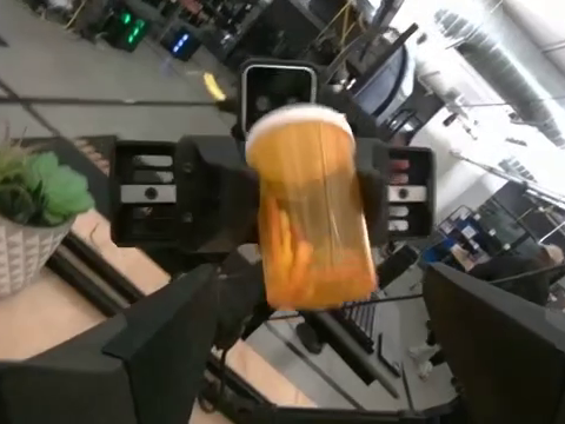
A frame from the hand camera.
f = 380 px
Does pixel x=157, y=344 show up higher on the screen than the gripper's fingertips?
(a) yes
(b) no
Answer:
b
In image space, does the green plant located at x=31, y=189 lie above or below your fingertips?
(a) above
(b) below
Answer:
a
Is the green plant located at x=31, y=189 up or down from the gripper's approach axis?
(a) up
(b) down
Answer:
b
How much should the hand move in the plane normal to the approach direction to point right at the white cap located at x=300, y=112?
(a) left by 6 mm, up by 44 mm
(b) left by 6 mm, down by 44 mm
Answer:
a
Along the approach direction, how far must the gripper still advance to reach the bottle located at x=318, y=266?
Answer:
17 mm
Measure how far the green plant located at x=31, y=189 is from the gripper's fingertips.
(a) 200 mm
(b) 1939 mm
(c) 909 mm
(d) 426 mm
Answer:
d
